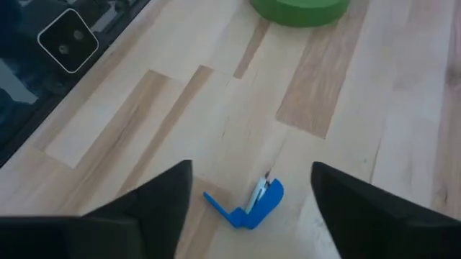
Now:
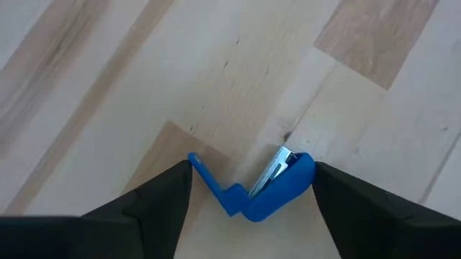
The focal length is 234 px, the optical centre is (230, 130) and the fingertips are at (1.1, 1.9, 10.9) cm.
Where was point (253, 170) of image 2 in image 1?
[248, 197]
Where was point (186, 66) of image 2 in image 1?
[198, 139]
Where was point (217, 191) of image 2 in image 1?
[226, 214]
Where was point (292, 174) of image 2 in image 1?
[271, 192]
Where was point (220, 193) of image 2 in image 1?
[228, 215]
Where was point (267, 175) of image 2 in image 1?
[254, 197]
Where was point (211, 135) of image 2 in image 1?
[218, 179]
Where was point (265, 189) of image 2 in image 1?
[254, 207]
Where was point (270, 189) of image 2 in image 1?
[257, 206]
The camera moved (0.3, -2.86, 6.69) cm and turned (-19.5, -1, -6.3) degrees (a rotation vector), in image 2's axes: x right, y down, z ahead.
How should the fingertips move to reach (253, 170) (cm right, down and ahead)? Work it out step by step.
Match in image 1: (248, 197)
Lens distortion: small
With the camera's turn undone = (248, 197) rotated by (19.5, 1, 6.3) degrees = (248, 118)
Parallax in y = 118 - 170 = -52 px
Pixels from centre = 118 - 130 = -12 px
Depth = (focal length * move down - pixels from centre * move ahead) / parallax = (234 * (-2.86) - (-12) * 6.69) / (-52) = (-669.24 - (-80.28)) / (-52) = -588.96 / (-52) = 11.3 cm
Right of the camera = (x - centre x) * depth / focal length = (253 - 230) * 11.3 / 234 = 1.1 cm
Down from the camera = (y - centre y) * depth / focal length = (170 - 130) * 11.3 / 234 = 1.9 cm
From the fingertips = (right, down, depth) - fingertips = (1.1, 1.9, 11.3) - (1.1, 1.9, 10.9) = (0.0, 0.0, 0.4) cm
If I closed now, would that point be between the fingertips? yes
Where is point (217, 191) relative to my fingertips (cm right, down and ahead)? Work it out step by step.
Match in image 1: (226, 214)
Lens distortion: small
With the camera's turn undone = (226, 214) rotated by (19.5, 1, 6.3) degrees = (226, 130)
Parallax in y = 130 - 191 = -61 px
Pixels from centre = 130 - 130 = 0 px
Depth = (focal length * move down - pixels from centre * move ahead) / parallax = (234 * (-2.86) - 0 * 6.69) / (-61) = (-669.24 - 0) / (-61) = -669.24 / (-61) = 11.0 cm
Right of the camera = (x - centre x) * depth / focal length = (217 - 230) * 11.0 / 234 = -0.6 cm
Down from the camera = (y - centre y) * depth / focal length = (191 - 130) * 11.0 / 234 = 2.9 cm
From the fingertips = (right, down, depth) - fingertips = (-0.6, 2.9, 11.0) - (1.1, 1.9, 10.9) = (-1.7, 1.0, 0.1) cm
If I closed now, would that point be between the fingertips? yes
